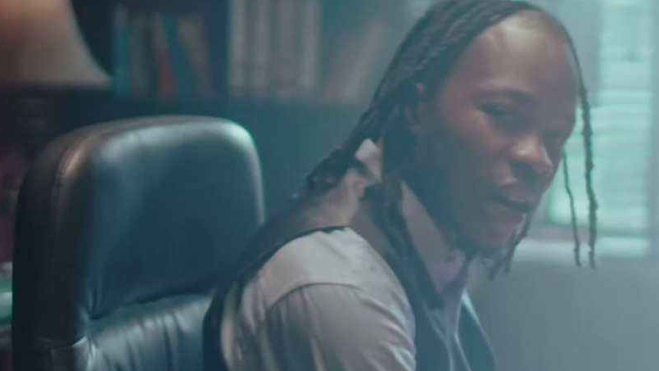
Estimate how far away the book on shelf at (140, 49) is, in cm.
316.0
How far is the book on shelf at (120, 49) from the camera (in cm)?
314.8
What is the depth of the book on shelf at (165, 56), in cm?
314.3
